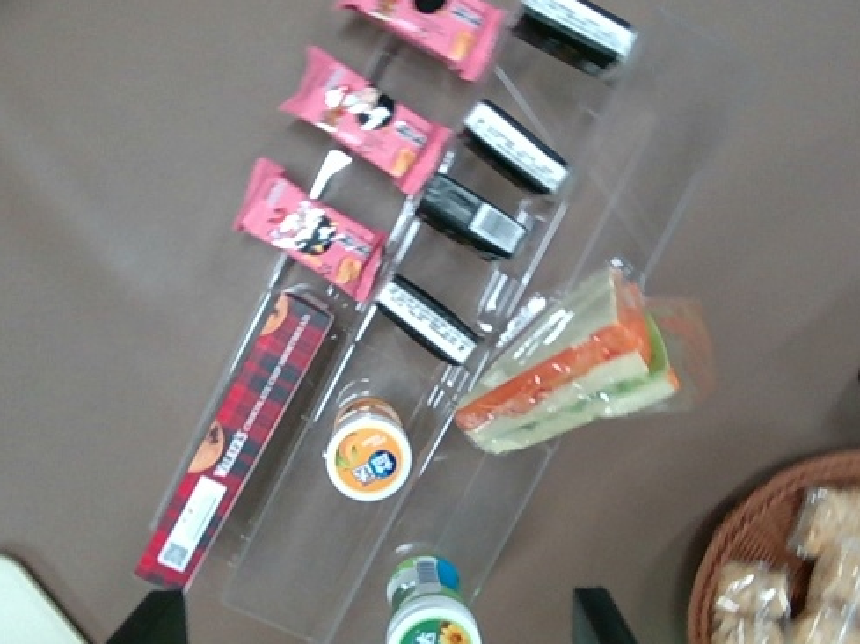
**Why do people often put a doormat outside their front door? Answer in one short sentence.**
It lets people wipe dirt off their shoes before going inside.

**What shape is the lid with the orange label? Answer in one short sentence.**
The lid is round.

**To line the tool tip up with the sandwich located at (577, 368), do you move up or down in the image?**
Up

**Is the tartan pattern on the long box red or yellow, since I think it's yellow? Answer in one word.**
Red

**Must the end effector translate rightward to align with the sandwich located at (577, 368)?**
Yes

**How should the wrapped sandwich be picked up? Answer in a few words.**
Gently, without squeezing it

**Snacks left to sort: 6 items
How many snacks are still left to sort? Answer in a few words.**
6 items

